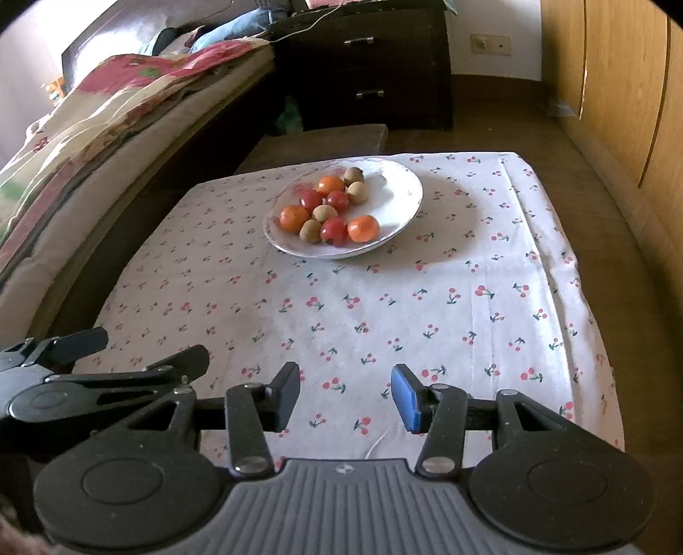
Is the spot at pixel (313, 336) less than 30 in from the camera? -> yes
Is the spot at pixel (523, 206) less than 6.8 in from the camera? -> no
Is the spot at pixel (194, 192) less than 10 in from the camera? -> no
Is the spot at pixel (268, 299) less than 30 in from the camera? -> yes
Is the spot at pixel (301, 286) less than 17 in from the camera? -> yes
